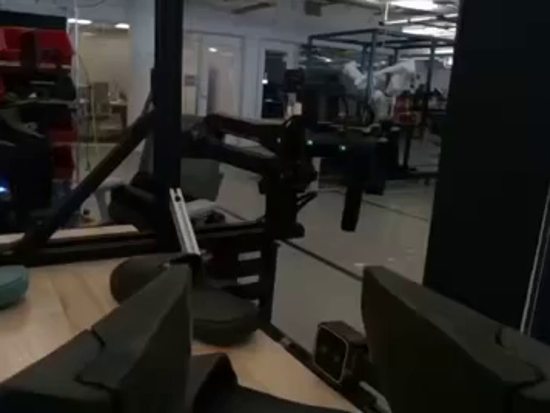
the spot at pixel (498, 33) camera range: 2.06 metres
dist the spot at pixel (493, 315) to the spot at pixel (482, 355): 2.33 metres
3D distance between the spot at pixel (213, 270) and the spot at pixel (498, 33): 1.75 metres
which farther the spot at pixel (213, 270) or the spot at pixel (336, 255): The spot at pixel (336, 255)
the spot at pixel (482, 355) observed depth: 0.07 metres
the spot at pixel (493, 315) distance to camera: 2.17 metres
